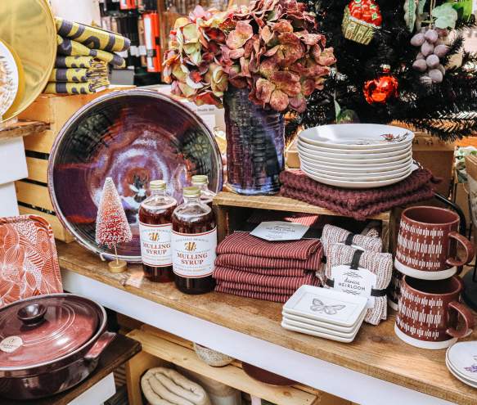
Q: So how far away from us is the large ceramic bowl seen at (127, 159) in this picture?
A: Around 141.5 centimeters.
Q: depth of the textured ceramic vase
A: Around 126.8 centimeters.
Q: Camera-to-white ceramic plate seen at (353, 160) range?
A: Around 115.6 centimeters.
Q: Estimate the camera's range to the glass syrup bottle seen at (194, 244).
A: Around 122.8 centimeters.
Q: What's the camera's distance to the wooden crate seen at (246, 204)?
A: Around 127.0 centimeters.
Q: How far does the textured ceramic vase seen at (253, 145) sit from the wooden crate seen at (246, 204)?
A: Around 10.2 centimeters.
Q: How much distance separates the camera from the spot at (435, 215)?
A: Around 115.3 centimeters.
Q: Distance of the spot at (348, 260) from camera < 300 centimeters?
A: Yes.
